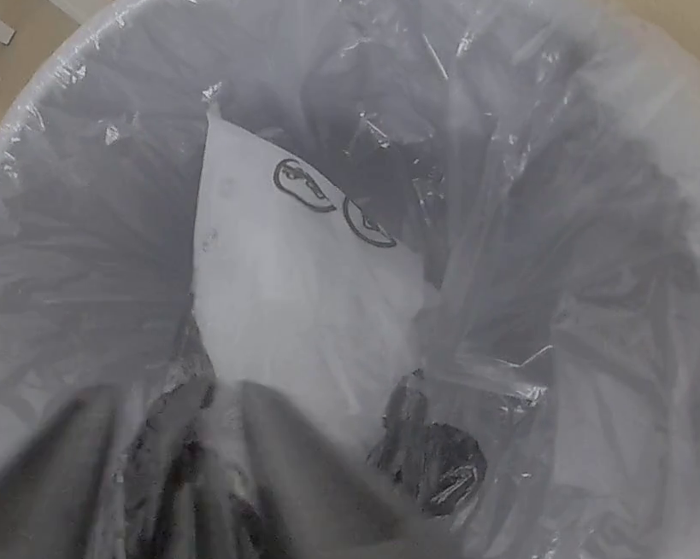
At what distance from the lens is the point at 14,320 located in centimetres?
13.9

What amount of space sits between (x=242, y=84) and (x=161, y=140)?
41 mm

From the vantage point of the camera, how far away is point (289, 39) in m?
0.129

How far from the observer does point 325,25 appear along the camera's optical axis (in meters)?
0.123

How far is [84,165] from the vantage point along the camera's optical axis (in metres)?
0.142

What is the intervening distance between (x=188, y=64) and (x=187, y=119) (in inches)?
1.05

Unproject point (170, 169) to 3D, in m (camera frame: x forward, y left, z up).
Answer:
(0.169, 0.072, 0.044)

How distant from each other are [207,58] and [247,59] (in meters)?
0.014

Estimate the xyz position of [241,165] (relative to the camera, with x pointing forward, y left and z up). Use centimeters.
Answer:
(11.8, 2.9, 3.1)

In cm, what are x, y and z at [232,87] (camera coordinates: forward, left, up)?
(14.8, 4.0, 6.9)

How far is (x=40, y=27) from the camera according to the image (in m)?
0.432

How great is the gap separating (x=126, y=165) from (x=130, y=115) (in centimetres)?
2.2

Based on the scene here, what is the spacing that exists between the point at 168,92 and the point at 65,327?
0.106 meters

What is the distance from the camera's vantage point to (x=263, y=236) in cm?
11.0

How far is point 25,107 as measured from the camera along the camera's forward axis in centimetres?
11.5

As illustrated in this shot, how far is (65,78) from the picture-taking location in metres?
0.117

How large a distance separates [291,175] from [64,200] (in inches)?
3.71

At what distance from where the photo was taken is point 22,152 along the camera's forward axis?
123 mm
